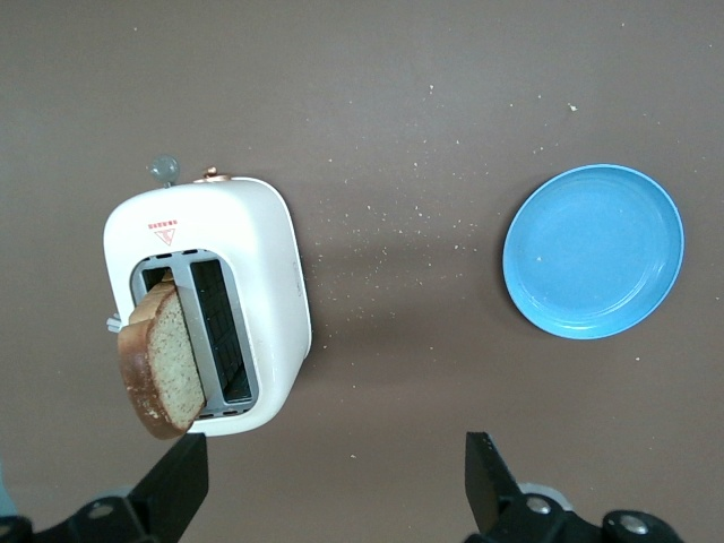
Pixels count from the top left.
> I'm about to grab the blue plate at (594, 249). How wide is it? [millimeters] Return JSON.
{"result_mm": 196}
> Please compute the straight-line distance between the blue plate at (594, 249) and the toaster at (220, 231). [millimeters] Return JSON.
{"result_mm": 406}
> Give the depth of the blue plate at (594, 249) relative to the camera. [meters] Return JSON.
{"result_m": 0.498}
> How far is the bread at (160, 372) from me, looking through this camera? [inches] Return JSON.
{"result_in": 12.2}
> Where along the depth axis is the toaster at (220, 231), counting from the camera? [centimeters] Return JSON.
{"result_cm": 34.3}
